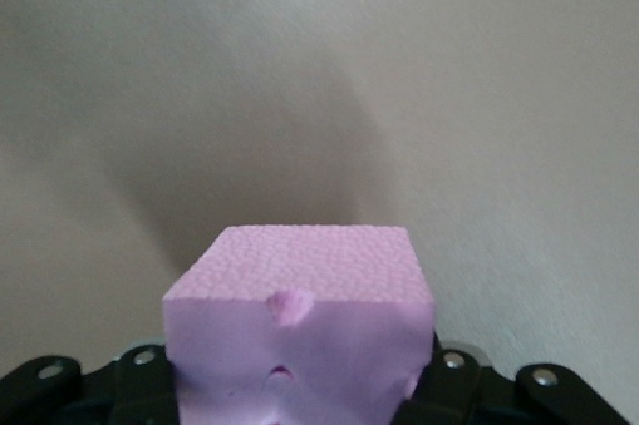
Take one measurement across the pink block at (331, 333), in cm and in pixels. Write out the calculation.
Physical size ≈ 5.8 cm
Endpoints: (166, 333), (432, 333)
Size in pixels = 432 - 166 = 266 px
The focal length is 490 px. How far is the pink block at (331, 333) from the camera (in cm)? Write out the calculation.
Depth = focal length · physical size / size in pixels = 490 · 5.8 / 266 = 10.7 cm
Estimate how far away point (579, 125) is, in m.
0.196
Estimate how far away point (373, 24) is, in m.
0.192
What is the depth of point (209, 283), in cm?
11.0
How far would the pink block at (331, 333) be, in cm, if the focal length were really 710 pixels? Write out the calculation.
Depth = focal length · physical size / size in pixels = 710 · 5.8 / 266 = 15.5 cm
